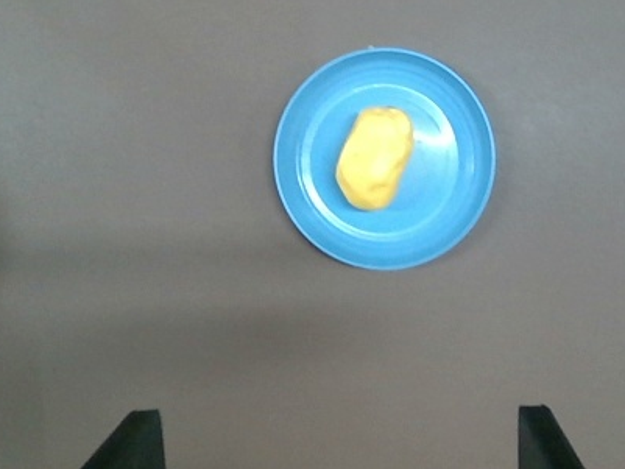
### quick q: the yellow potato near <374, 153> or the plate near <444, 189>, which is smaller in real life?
yellow potato

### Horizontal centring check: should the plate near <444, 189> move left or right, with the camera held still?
left

